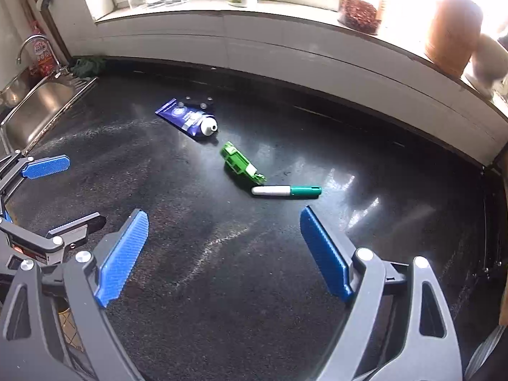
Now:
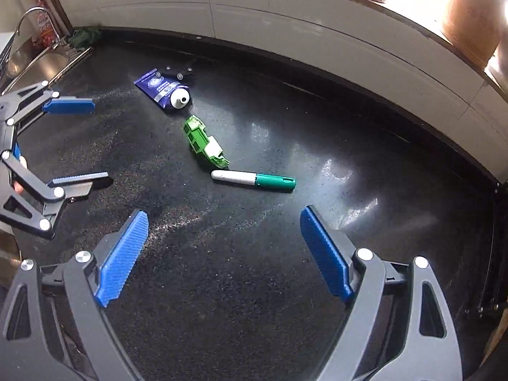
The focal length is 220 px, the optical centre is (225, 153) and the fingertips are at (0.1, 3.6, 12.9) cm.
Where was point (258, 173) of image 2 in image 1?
[291, 185]
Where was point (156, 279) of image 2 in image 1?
[216, 287]
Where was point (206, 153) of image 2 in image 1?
[248, 173]
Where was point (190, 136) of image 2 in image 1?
[229, 159]
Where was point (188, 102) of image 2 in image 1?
[217, 129]
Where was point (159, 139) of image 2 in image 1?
[196, 165]
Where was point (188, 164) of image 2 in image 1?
[229, 185]
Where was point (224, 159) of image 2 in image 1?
[263, 176]
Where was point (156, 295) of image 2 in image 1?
[206, 302]
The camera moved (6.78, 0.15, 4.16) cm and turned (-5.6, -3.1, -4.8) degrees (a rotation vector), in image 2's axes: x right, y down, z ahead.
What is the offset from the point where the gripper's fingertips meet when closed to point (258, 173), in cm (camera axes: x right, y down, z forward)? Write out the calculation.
In image 1: (291, 185)
Lens distortion: small
Corrected for the turn = (291, 185) rotated by (5.6, 3.1, 4.8) degrees = (301, 170)
Parallax in x = 301 - 258 = 43 px
Pixels from centre = 301 - 225 = 76 px
Depth = (focal length × move right - pixels from centre × move ahead) / parallax = (220 × 6.78 - 76 × 4.16) / 43 = (1491.6 - 316.16) / 43 = 1175.44 / 43 = 27.3 cm
Right of the camera = (x - centre x) × depth / focal length = (258 - 225) × 27.3 / 220 = 4.1 cm
Down from the camera = (y - centre y) × depth / focal length = (173 - 153) × 27.3 / 220 = 2.5 cm
From the fingertips = (right, down, depth) - fingertips = (4.1, 2.5, 27.3) - (0.1, 3.6, 12.9) = (4.0, -1.1, 14.4) cm
If I closed now, would that point be between the fingertips? no
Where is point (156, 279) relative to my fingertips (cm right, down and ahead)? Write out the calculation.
In image 1: (216, 287)
Lens distortion: too large to triangulate
Estimated depth ≈ 20.8 cm
Right of the camera ≈ -7.8 cm
Down from the camera ≈ 14.1 cm
From the fingertips = (right, down, depth) - fingertips = (-7.8, 14.1, 20.8) - (0.1, 3.6, 12.9) = (-7.9, 10.5, 7.9) cm
If I closed now, would that point be between the fingertips? no
